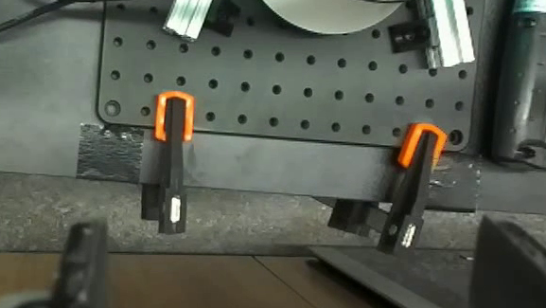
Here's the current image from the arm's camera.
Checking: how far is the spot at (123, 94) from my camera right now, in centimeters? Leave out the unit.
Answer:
53.1
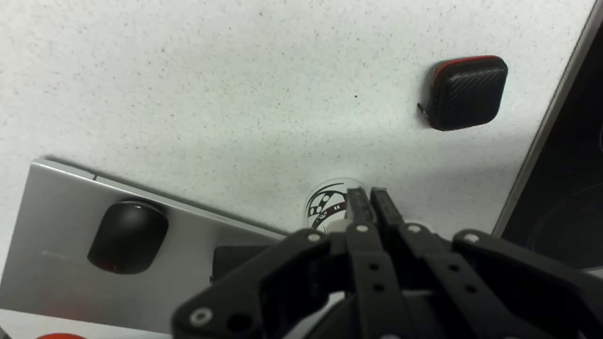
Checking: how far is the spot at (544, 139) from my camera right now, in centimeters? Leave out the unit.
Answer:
41.8
